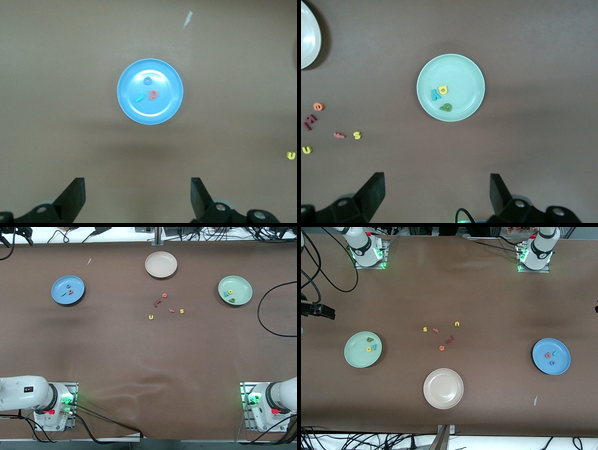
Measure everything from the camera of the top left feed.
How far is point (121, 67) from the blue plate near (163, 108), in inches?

~7.1in

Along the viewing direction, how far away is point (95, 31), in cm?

~52.8cm

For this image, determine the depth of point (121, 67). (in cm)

~54.7cm

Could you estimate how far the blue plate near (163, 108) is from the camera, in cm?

~56.1cm

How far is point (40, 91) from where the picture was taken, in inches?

~21.6in

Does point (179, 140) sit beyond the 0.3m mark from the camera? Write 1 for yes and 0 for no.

1

